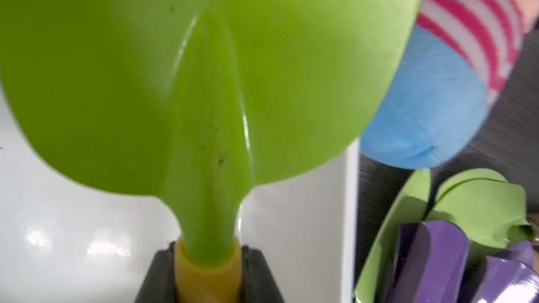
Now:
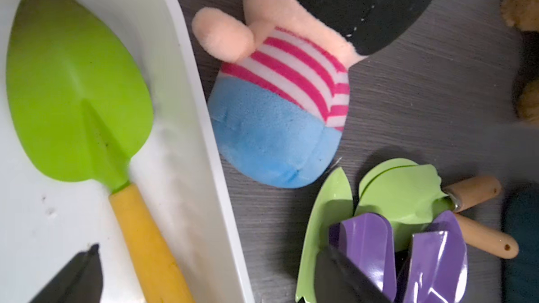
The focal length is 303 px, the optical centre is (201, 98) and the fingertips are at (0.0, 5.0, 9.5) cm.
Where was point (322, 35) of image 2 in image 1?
out of view
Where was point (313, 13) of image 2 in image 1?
out of view
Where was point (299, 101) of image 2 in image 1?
[470, 56]
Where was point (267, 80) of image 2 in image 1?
[432, 18]
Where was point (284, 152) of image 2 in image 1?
[430, 118]
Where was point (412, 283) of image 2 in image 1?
out of view
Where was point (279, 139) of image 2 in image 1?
[429, 99]
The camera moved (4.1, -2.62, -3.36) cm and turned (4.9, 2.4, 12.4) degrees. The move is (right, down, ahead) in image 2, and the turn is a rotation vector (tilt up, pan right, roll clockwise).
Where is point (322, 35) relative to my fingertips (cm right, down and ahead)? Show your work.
In image 1: out of view, so can't triangulate
Estimated depth ~ 15.5 cm
Right of the camera ~ 6.2 cm
Down from the camera ~ -3.0 cm
Offset = (right, down, depth) - fingertips = (6.2, -3.0, 15.5) - (0.0, 5.0, 9.5) = (6.2, -8.0, 6.0) cm
Would closing now pinch that exact spot? no
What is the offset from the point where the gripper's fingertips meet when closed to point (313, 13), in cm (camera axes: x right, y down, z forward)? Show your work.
In image 1: out of view, so can't triangulate
Estimated depth ~ 15.2 cm
Right of the camera ~ 5.6 cm
Down from the camera ~ -4.0 cm
Offset = (right, down, depth) - fingertips = (5.6, -4.0, 15.2) - (0.0, 5.0, 9.5) = (5.6, -9.0, 5.7) cm
Would closing now pinch that exact spot? no
